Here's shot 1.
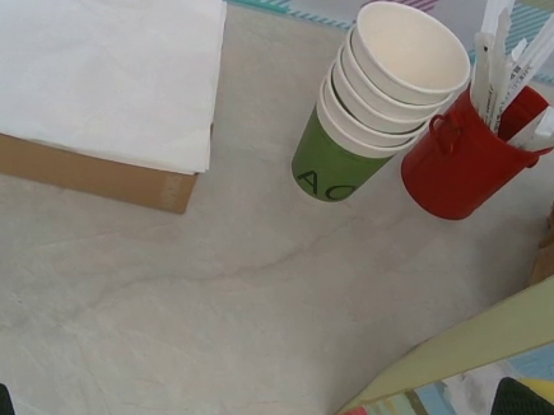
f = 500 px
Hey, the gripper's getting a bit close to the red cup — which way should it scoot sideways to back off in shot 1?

left

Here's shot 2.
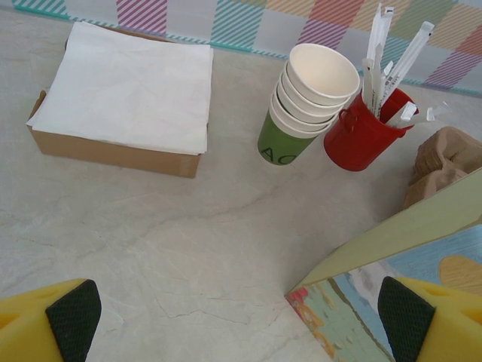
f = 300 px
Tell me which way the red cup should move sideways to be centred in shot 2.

left

